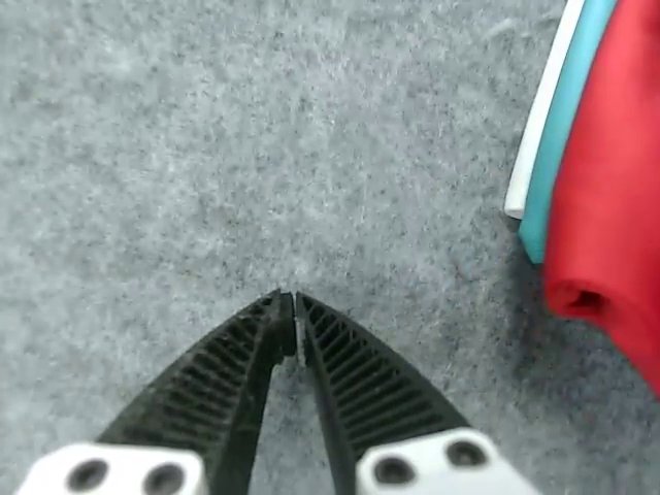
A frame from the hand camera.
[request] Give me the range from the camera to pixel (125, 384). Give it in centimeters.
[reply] 13.1 centimeters
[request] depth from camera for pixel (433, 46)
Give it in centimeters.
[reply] 15.0 centimeters
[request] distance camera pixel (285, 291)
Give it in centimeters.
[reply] 13.9 centimeters
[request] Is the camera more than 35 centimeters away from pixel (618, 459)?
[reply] nope
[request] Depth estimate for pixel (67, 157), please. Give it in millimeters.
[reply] 130 millimeters
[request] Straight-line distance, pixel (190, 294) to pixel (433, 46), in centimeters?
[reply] 10.8 centimeters
